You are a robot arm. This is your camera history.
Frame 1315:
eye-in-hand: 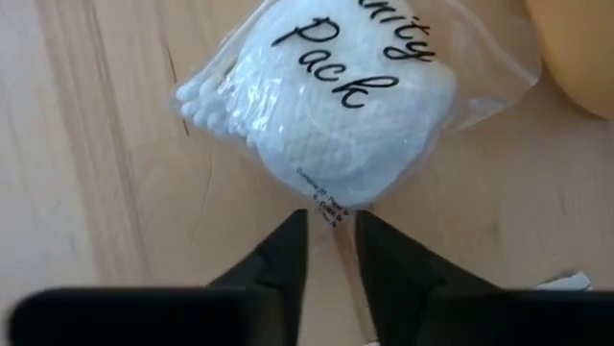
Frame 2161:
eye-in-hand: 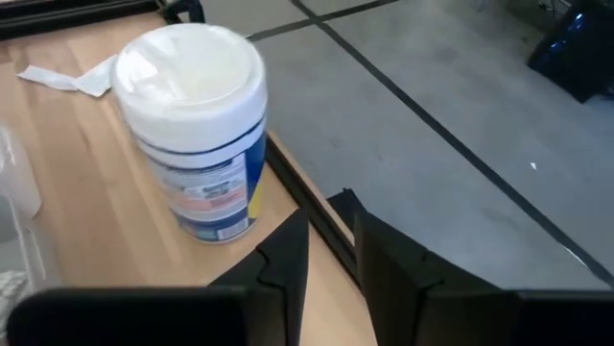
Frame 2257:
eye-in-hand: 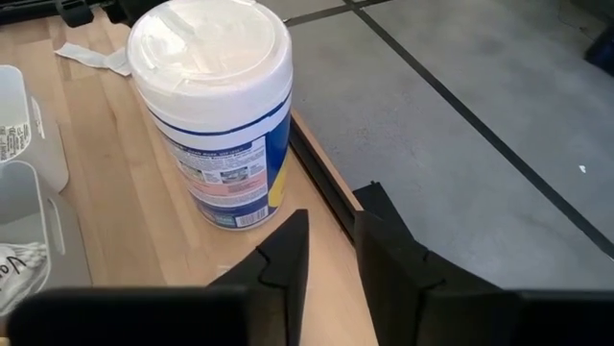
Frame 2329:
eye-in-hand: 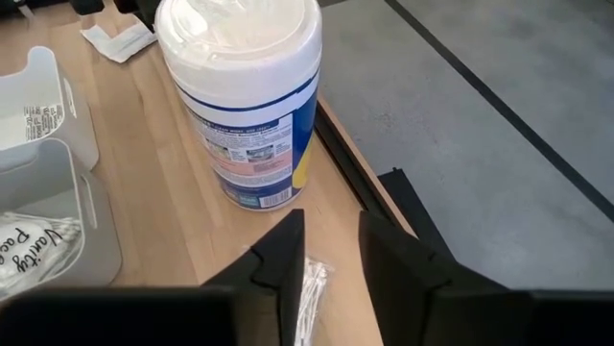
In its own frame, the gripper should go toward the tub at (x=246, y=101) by 5 centimetres to the left and 3 centimetres up.
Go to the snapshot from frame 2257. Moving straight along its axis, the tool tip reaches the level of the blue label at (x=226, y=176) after 13 centimetres.
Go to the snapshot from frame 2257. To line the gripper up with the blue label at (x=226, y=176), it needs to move 7 centimetres to the left.
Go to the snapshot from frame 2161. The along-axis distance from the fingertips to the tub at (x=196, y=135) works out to 10 centimetres.
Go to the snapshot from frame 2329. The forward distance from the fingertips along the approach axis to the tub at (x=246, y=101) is 10 centimetres.
